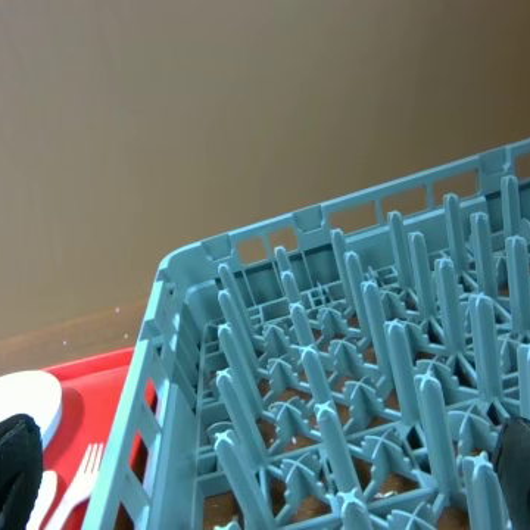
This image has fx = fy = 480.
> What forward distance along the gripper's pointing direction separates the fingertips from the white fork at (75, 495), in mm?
171
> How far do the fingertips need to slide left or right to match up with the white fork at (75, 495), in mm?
left 142
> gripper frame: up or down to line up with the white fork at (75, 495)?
down
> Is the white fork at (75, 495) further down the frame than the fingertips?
yes
